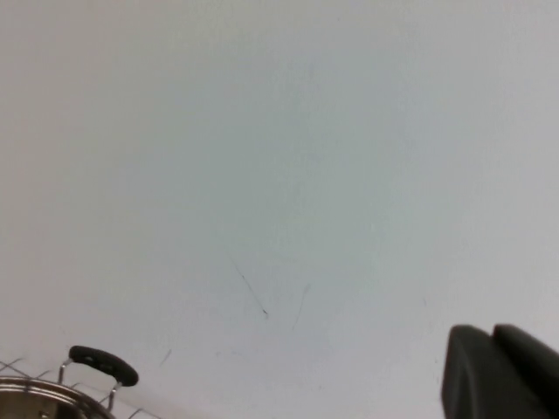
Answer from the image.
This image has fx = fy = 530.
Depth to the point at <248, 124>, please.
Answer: 52.9 cm
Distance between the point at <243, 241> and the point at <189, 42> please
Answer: 20.9 cm
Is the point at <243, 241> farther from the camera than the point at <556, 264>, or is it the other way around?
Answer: The point at <243, 241>
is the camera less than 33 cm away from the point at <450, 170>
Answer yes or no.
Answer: No
